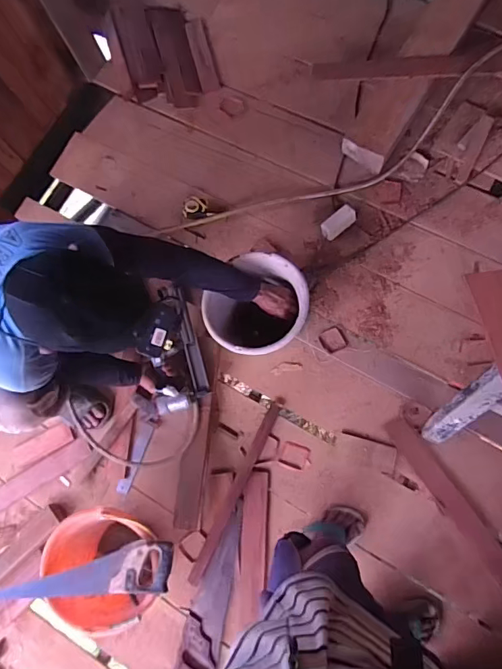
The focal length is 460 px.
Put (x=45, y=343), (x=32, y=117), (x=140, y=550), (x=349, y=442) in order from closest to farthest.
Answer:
1. (x=45, y=343)
2. (x=140, y=550)
3. (x=349, y=442)
4. (x=32, y=117)

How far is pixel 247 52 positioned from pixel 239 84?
4.60 inches

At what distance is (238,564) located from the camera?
124.3 cm

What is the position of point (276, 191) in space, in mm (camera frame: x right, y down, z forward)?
(82, -465, 1504)

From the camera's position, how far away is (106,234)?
3.545 ft

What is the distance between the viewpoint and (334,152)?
4.737 feet

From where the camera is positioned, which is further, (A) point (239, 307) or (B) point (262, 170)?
(B) point (262, 170)

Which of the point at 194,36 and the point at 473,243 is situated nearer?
the point at 473,243

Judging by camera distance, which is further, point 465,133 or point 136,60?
point 136,60

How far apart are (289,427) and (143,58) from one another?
4.280 ft

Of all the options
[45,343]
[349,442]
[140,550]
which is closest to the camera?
[45,343]

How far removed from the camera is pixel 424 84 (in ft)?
4.445

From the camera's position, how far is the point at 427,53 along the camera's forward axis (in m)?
1.374

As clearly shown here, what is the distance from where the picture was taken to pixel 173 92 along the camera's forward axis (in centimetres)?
153.5

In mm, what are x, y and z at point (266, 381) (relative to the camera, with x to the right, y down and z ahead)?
(47, 138, 1358)

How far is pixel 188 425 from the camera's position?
4.337 feet

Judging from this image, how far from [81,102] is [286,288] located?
39.75 inches

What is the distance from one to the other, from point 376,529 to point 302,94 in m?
1.319

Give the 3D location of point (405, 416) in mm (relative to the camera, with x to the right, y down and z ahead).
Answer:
(420, 223, 1257)

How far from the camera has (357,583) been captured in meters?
0.658

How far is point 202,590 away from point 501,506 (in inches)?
31.80

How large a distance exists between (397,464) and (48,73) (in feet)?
5.194

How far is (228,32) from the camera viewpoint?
1558 mm
